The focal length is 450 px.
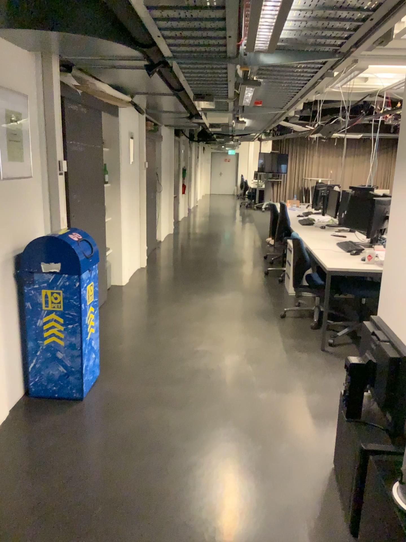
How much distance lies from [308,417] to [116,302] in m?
2.73

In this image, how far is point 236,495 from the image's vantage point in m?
2.13

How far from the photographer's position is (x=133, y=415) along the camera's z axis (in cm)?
278

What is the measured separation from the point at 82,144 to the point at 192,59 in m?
1.77

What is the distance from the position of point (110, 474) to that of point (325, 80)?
2.89m

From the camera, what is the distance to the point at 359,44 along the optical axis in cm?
227

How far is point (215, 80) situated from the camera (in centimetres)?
323

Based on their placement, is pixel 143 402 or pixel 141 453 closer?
pixel 141 453

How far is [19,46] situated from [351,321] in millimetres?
3439

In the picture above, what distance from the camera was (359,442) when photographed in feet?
6.42

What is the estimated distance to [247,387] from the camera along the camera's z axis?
3164 mm

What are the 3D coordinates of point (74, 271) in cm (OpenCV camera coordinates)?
(-80, 4, 281)

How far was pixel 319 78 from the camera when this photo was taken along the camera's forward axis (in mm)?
3158

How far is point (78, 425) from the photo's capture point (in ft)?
8.71

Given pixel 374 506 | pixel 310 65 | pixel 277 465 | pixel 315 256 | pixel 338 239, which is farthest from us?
pixel 338 239

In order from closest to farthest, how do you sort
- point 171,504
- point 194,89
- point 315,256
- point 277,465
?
point 171,504, point 277,465, point 194,89, point 315,256

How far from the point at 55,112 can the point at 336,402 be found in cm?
275

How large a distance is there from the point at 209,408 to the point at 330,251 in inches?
82.0

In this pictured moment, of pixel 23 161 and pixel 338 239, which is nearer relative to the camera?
pixel 23 161

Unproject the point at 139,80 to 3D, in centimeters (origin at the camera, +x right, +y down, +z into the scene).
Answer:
(-57, -167, 410)

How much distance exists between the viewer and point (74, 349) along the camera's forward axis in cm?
289

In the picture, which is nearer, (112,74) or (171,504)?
(171,504)

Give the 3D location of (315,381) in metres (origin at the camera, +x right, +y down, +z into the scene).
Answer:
(0.82, 0.84, 3.28)
